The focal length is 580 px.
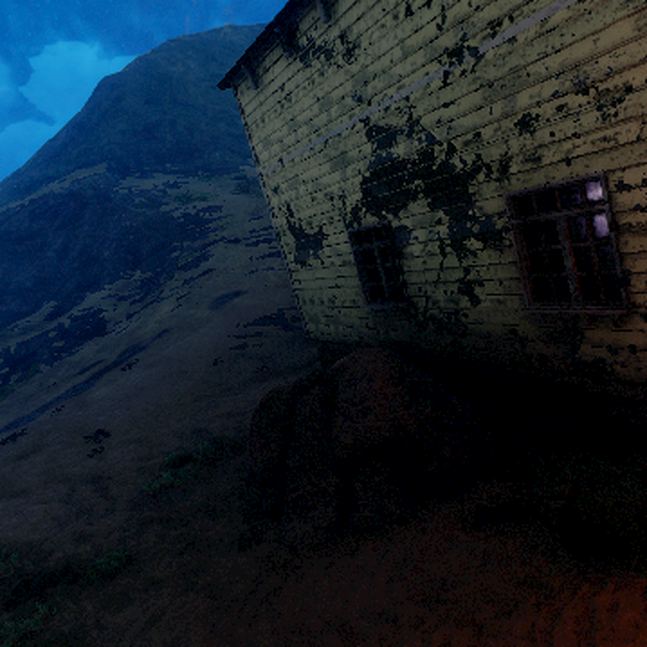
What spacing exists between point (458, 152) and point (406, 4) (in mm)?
2016

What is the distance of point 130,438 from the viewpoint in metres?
13.7

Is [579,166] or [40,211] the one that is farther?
[40,211]

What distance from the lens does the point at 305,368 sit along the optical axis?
15502mm

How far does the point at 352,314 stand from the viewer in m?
11.6

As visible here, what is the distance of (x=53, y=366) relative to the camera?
2561 cm

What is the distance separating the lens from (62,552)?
28.7ft

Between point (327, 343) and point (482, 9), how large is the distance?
25.2ft

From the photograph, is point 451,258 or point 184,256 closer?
point 451,258

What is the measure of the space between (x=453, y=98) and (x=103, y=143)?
151 ft

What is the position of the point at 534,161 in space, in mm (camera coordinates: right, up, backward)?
(2402, 1848, -6545)

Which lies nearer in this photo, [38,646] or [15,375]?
[38,646]

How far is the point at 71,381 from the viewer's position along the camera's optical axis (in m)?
21.0

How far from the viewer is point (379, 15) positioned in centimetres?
802

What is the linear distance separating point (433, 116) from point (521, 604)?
5.93m

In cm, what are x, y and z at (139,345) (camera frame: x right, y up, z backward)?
(-680, -79, -2149)

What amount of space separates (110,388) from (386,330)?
10.9m

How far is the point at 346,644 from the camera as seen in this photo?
5193 mm

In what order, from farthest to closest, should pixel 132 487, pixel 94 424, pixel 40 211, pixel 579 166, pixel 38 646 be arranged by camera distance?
pixel 40 211
pixel 94 424
pixel 132 487
pixel 38 646
pixel 579 166

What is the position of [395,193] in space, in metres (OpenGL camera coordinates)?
(1.14, 2.04, -9.04)

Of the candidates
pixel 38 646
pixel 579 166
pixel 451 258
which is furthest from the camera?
pixel 451 258

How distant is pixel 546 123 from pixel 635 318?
7.52 feet

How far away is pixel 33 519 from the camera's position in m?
10.4
